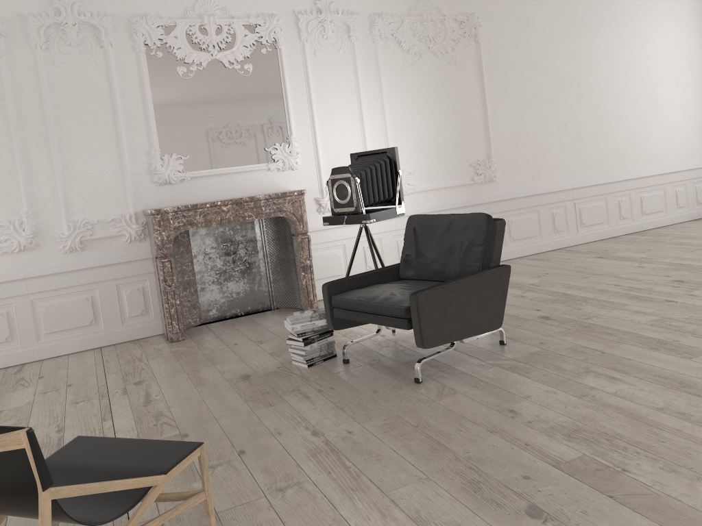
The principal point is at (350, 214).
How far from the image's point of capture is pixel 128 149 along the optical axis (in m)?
5.83

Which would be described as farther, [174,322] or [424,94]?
[424,94]

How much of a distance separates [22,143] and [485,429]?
15.4 feet

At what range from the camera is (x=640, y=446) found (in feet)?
8.81

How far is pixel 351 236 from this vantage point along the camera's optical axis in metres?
6.78

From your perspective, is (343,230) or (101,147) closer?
(101,147)

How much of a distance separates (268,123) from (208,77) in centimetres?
76

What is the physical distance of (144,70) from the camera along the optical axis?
5857mm

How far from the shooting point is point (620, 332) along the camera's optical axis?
4287mm

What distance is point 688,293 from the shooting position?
5.09 m

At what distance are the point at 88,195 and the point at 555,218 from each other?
567 cm

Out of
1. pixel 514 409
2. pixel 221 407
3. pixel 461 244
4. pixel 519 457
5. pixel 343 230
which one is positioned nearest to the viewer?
pixel 519 457

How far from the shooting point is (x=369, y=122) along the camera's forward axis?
22.6 ft

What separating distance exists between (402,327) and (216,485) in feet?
4.77

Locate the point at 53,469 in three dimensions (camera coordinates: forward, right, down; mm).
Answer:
(2290, -1123, 964)

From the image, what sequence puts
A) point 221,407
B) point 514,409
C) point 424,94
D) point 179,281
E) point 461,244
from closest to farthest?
point 514,409 < point 221,407 < point 461,244 < point 179,281 < point 424,94

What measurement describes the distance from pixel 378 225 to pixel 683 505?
488 centimetres

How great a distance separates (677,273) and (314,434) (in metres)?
4.29

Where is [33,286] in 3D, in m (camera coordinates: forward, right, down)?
(5.49, -2.87, 0.65)

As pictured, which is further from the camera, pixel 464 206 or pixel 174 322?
pixel 464 206

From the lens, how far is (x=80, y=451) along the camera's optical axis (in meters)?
2.40

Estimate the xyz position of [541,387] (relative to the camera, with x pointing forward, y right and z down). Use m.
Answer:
(3.48, 1.09, 0.99)

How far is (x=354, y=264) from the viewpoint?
682cm
